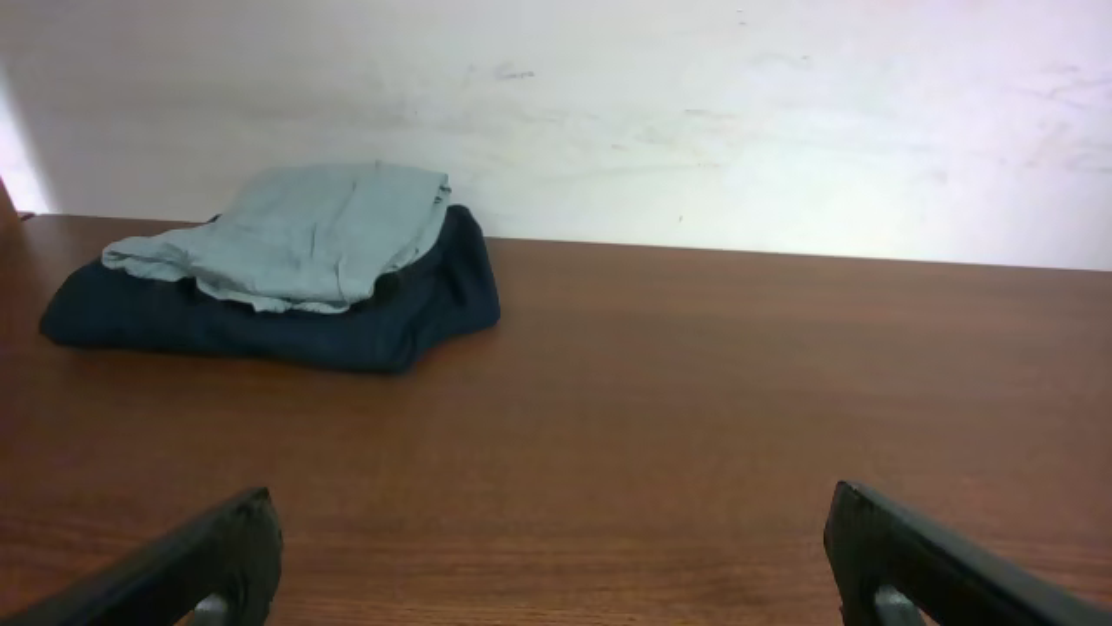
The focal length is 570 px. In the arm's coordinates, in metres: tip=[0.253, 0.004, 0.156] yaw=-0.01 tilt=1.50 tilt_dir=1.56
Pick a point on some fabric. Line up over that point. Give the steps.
Fabric: pixel (325, 225)
Where the gripper would land: below the image
Error right in the image ≈ -0.173 m
Error up in the image ≈ 0.339 m
Image right, in the arm's axes = (cos(yaw), sin(yaw)) = (cos(-0.01), sin(-0.01)) = (1.000, -0.010)
Image up, in the arm's axes = (-sin(yaw), cos(yaw)) = (0.010, 1.000)
Move = error right × image right + error up × image up = -0.173 × (1.000, -0.010) + 0.339 × (0.010, 1.000) = (-0.170, 0.341) m
Target = tip + move = (0.253, 0.004) + (-0.170, 0.341) = (0.083, 0.345) m
Distance to move = √((-0.170)² + 0.341²) = 0.381 m
Lined up before the move (within 0.02 m)? 0.381 ≥ 0.02, so no
